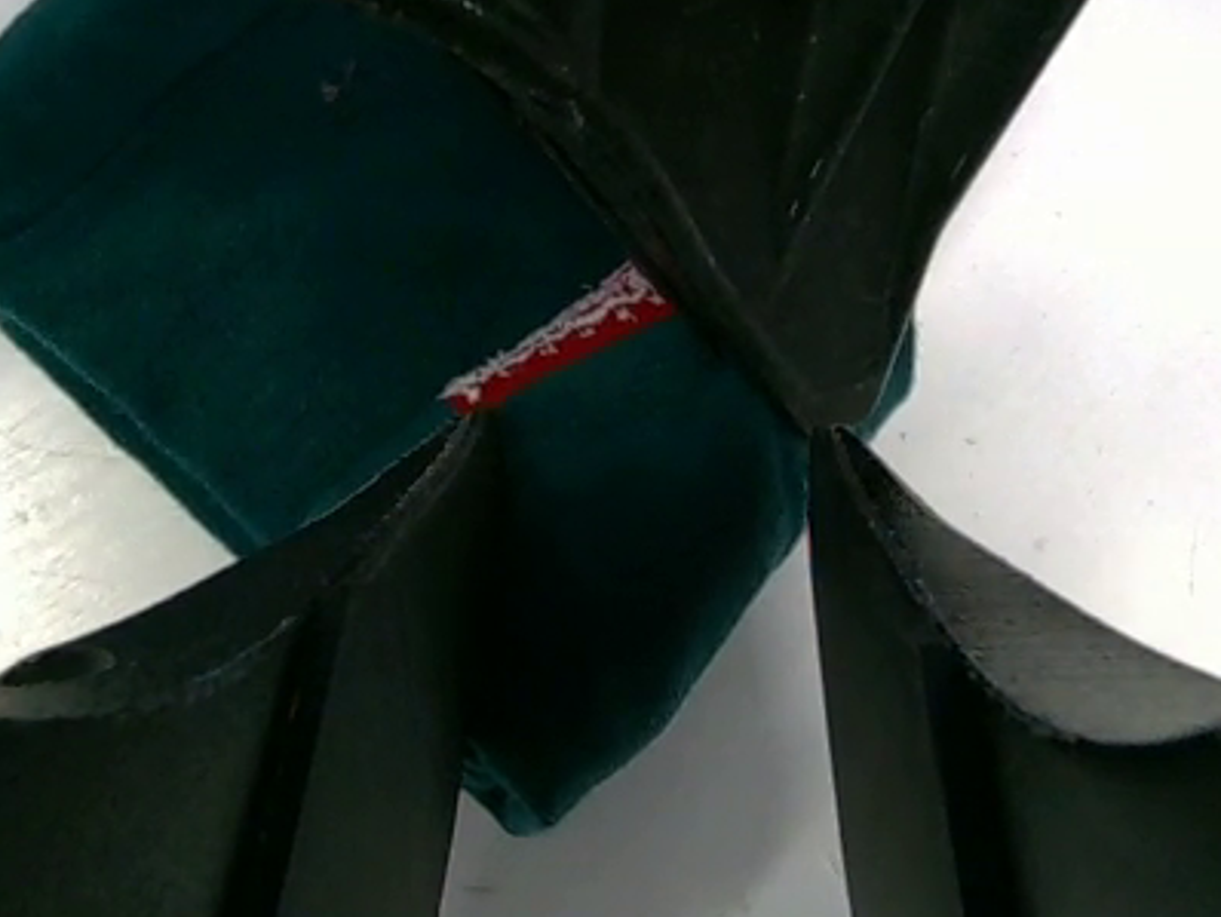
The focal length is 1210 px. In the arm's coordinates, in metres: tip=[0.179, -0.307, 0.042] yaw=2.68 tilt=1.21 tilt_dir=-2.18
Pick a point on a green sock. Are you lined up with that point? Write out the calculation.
Green sock: pixel (277, 237)
Where the gripper would land if lowered vertically: (638, 453)
Error right in the picture ≈ -0.046 m
Error up in the picture ≈ 0.029 m
Picture right, in the arm's axes = (cos(yaw), sin(yaw)) = (cos(2.68), sin(2.68)) = (-0.895, 0.445)
Picture up, in the arm's axes = (-sin(yaw), cos(yaw)) = (-0.445, -0.895)
Move = error right * picture right + error up * picture up = -0.046 * (-0.895, 0.445) + 0.029 * (-0.445, -0.895) = (0.028, -0.046) m
Goal = tip + move = (0.179, -0.307) + (0.028, -0.046) = (0.207, -0.353) m
Distance to move = sqrt(0.028^2 + (-0.046)^2) = 0.054 m
Lined up (within 0.02 m)? 0.054 >= 0.02, so no
